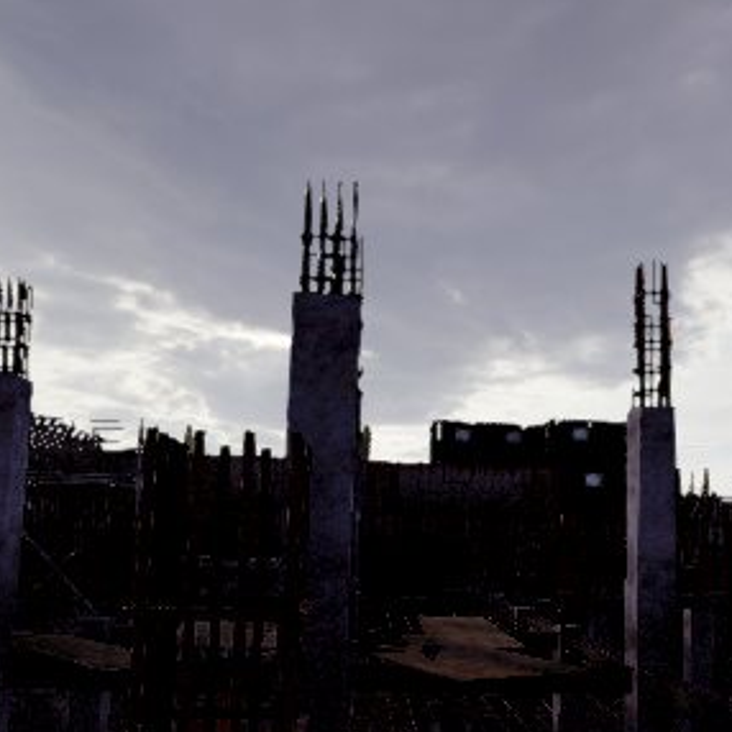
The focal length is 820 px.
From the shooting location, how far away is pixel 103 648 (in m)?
13.3

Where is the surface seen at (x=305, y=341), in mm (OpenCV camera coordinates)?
(-517, -182, 7717)

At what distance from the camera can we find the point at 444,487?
39.2 m

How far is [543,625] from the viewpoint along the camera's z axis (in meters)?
19.5

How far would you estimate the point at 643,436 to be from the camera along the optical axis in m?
12.5

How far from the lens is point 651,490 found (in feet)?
40.5

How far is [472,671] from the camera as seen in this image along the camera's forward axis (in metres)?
11.4

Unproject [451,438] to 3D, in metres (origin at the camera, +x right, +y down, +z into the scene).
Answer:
(4.83, 4.15, 44.75)

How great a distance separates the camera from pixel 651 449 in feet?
41.0

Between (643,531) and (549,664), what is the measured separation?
258 centimetres

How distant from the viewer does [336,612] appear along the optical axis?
719cm

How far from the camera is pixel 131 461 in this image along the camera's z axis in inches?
1558

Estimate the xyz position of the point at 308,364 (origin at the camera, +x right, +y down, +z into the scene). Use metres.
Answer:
(-0.49, 0.03, 7.67)
